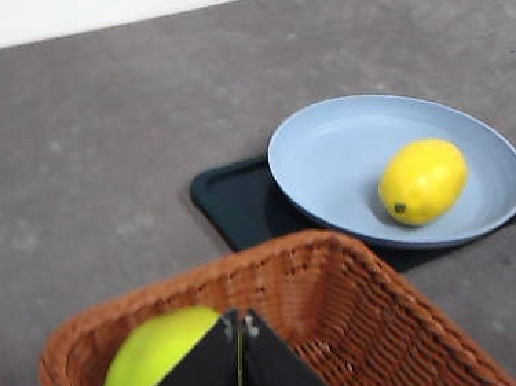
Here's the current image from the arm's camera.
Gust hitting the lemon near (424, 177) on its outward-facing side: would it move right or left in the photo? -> left
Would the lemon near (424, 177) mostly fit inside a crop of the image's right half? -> yes
